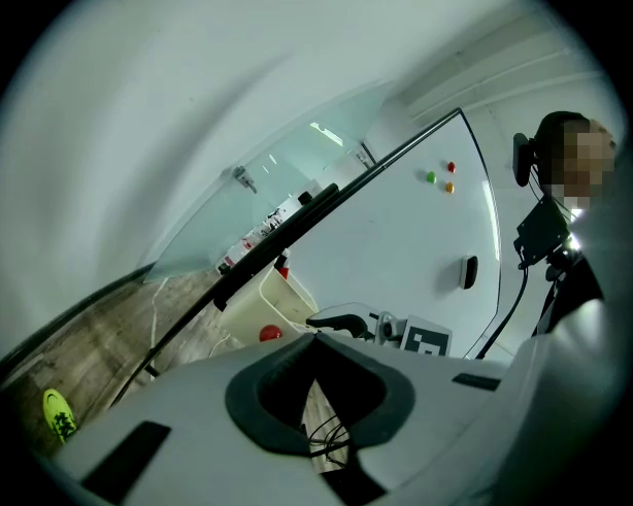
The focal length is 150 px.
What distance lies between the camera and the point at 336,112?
85.8 centimetres

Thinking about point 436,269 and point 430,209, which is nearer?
point 430,209

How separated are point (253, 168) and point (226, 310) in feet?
2.840

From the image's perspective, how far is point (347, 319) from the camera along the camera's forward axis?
222 millimetres

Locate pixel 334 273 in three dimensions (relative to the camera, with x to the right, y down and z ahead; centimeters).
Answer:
(3.6, 4.1, 30.6)

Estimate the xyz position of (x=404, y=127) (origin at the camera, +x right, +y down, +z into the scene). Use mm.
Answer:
(1040, -1477, 1399)

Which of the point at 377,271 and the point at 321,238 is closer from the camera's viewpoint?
the point at 321,238

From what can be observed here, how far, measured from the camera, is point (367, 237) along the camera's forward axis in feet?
0.994

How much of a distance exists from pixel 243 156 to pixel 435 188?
0.867 metres

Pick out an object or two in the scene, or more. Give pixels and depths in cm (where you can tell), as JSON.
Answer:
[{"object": "whiteboard", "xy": [394, 230], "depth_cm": 31.2}, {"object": "eraser", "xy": [470, 270]}]

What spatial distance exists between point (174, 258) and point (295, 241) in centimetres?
114.8

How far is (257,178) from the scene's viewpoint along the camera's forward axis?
3.033 feet

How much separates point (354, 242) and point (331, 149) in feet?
4.569

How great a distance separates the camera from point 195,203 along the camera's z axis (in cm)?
69.6

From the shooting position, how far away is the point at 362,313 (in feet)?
0.730

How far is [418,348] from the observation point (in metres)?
0.152

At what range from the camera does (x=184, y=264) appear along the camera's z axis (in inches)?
41.58

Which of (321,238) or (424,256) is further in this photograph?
(424,256)
